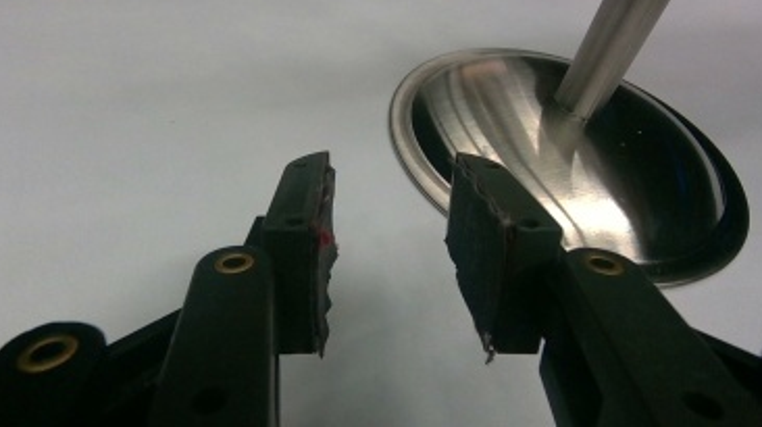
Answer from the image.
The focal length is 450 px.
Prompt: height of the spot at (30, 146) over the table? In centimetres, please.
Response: 0.0

